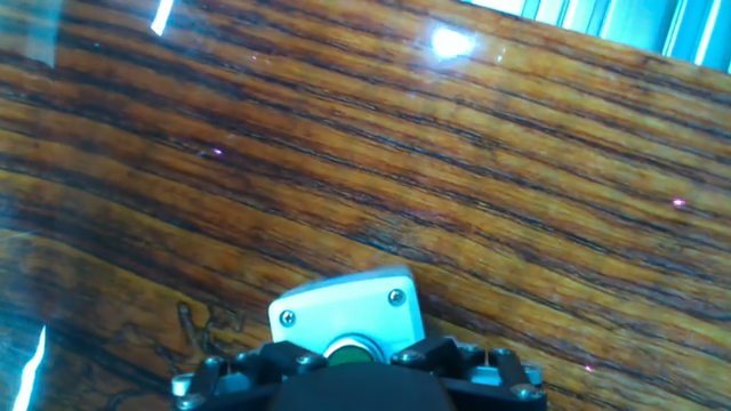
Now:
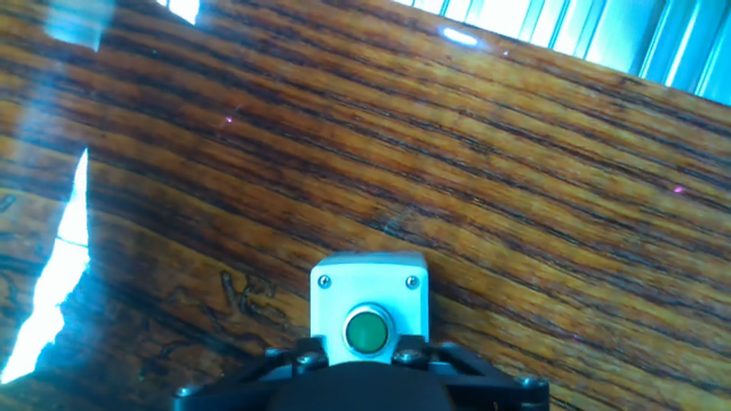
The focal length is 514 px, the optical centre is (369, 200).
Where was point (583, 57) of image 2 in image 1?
[597, 35]
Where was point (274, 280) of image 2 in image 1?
[242, 310]
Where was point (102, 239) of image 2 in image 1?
[34, 268]
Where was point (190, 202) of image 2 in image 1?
[139, 220]
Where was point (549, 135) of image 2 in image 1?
[564, 125]
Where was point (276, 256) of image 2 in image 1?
[244, 281]
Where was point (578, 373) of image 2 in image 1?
[614, 409]
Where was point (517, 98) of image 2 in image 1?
[524, 84]
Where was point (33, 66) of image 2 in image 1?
out of view
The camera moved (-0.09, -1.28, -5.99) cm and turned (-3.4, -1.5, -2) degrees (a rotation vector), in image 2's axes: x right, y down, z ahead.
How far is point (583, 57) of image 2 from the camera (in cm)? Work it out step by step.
In image 1: (597, 35)
Lens distortion: small
Without the rotation = (597, 35) rotated by (3.4, 1.5, 2) degrees = (625, 7)
Parallax in y = 7 − 57 = -50 px
Pixels from centre = 7 − 200 = -193 px
Depth = (focal length × move down − pixels from centre × move ahead) / parallax = (514 × (-1.28) − (-193) × (-5.99)) / (-50) = (-657.92 − 1156.07) / (-50) = -1813.99 / (-50) = 36.3 cm
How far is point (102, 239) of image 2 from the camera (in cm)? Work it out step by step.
In image 1: (34, 268)
Lens distortion: small
Without the rotation = (34, 268) rotated by (3.4, 1.5, 2) degrees = (53, 225)
Parallax in x = 53 − 102 = -49 px
Pixels from centre = 53 − 369 = -316 px
Depth = (focal length × move right − pixels from centre × move ahead) / parallax = (514 × (-0.09) − (-316) × (-5.99)) / (-49) = (-46.26 − 1892.84) / (-49) = -1939.1 / (-49) = 39.6 cm
